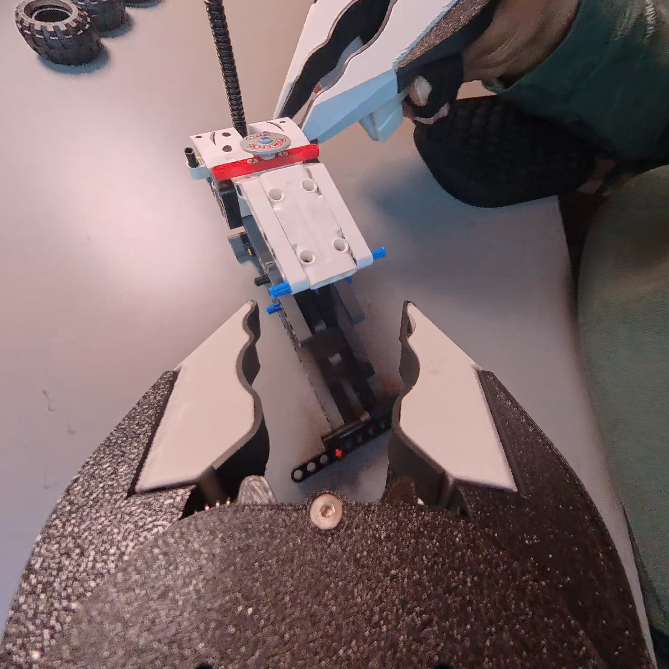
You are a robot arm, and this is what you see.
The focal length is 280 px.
<question>How far off is the spot at <209, 385> from whoever took this picture? Measure in mm. Answer in a sentence.</question>
<answer>The picture puts the spot at <209, 385> at a depth of 85 mm.</answer>
<question>What's the camera depth reading for the spot at <23, 40>? Measure in mm. Answer in a sentence.</question>
<answer>In this image, the depth of the spot at <23, 40> is roughly 253 mm.</answer>
<question>depth from camera for the spot at <405, 302>
Measure in mm. Answer in a sentence.</question>
<answer>Relative to the camera, the spot at <405, 302> sits at a depth of 147 mm.</answer>
<question>From the camera's point of view, is the spot at <616, 227> or the spot at <16, 589> farther away? Answer in a sentence.</question>
<answer>In terms of distance to the camera, between the spot at <16, 589> and the spot at <616, 227> the larger belongs to the spot at <616, 227>.</answer>
<question>Camera distance of the spot at <73, 144>? Measure in mm. Answer in a sentence.</question>
<answer>The distance from the camera to the spot at <73, 144> is 221 mm.</answer>
<question>How far from the camera would you say the spot at <415, 432> is? Measure in mm. Answer in a sentence.</question>
<answer>From the lens, the spot at <415, 432> is about 72 mm away.</answer>
